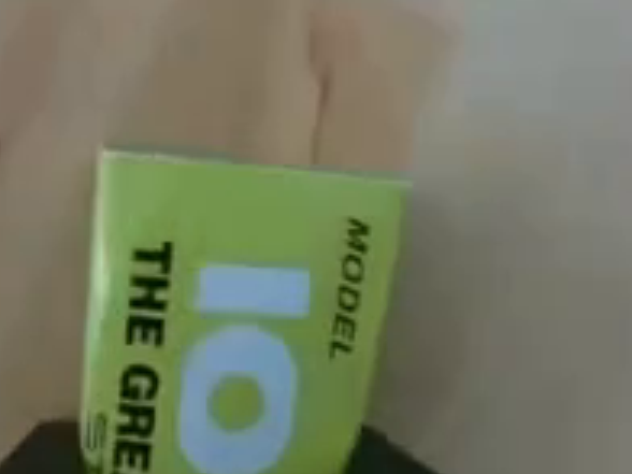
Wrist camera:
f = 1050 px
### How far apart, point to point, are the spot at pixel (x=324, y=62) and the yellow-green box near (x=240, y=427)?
roughly 4.1 centimetres

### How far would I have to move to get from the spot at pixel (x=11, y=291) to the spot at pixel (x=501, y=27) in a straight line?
roughly 5.9 centimetres

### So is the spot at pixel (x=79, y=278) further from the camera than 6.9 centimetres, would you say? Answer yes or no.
yes

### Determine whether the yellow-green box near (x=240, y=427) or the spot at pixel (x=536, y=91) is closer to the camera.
the yellow-green box near (x=240, y=427)

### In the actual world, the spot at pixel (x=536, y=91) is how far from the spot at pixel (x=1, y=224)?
roughly 5.9 centimetres

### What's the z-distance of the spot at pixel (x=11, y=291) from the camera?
roughly 10.8 centimetres

